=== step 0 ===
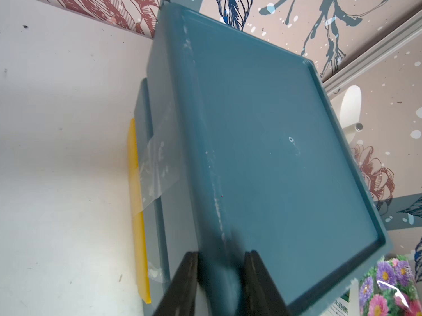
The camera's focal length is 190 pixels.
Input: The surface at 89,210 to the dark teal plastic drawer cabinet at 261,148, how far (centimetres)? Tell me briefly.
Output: About 24.8 centimeters, straight-line.
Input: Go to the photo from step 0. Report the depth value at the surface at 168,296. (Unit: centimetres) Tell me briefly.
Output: The surface at 168,296 sits about 6.8 centimeters away.
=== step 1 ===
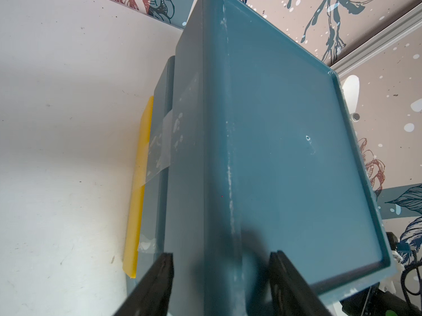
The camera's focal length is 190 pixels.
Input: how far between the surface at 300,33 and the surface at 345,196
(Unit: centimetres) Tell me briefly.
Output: Roughly 58.9 centimeters.
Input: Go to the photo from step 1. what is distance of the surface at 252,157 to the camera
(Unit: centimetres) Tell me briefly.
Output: 11.3 centimeters or so.
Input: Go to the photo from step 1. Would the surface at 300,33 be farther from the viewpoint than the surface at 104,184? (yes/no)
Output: Yes.
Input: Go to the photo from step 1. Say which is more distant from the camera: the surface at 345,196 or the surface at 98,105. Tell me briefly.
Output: The surface at 98,105 is further.
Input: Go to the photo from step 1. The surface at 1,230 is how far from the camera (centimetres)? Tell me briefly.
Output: That's 21.3 centimeters.
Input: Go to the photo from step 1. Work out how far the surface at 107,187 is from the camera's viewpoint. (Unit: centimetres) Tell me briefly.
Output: 27.2 centimeters or so.
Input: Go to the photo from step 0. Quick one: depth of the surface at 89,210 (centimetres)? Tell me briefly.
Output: Looks like 26.4 centimeters.
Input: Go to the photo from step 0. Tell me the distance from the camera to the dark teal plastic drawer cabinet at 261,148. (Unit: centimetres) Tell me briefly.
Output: 13.5 centimeters or so.
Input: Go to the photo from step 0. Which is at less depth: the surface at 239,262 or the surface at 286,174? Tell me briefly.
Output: The closer one is the surface at 239,262.
